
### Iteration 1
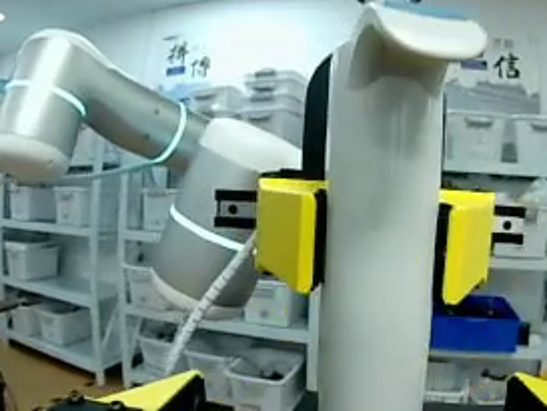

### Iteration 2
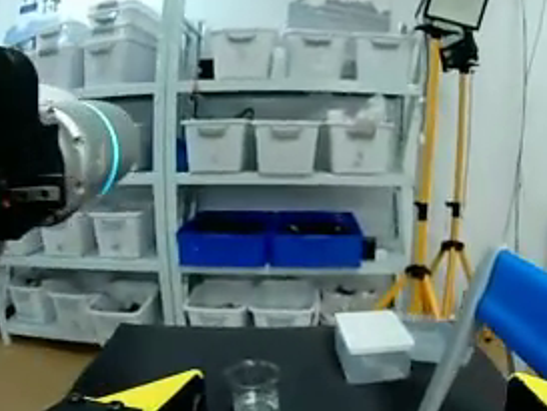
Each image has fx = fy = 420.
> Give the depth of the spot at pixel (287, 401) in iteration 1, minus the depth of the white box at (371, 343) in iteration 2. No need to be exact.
1.3 meters

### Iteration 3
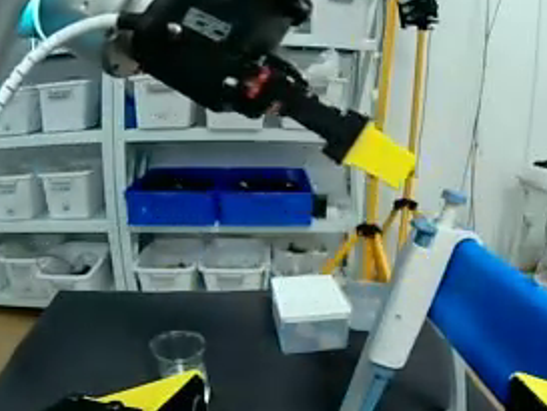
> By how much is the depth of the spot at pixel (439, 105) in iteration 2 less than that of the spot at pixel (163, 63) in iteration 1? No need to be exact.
0.6 meters

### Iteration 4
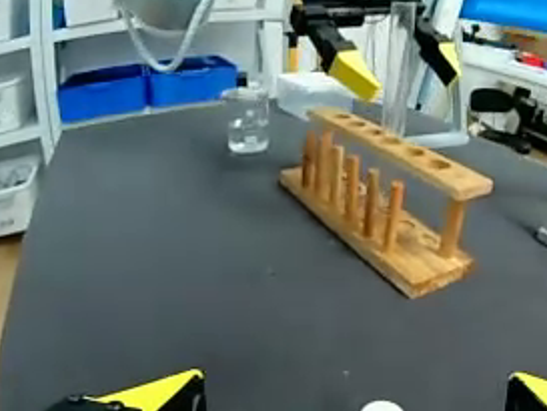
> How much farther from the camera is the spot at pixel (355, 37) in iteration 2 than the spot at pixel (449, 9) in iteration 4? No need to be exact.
1.3 meters
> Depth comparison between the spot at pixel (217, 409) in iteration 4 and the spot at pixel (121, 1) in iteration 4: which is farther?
the spot at pixel (121, 1) in iteration 4
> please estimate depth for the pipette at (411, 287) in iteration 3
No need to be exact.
about 0.3 meters
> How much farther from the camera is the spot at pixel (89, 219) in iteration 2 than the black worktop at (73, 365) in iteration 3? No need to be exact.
1.5 meters
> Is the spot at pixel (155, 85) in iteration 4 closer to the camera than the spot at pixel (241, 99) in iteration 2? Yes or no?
yes
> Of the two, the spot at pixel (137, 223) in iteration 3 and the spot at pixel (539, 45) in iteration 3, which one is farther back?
the spot at pixel (539, 45) in iteration 3
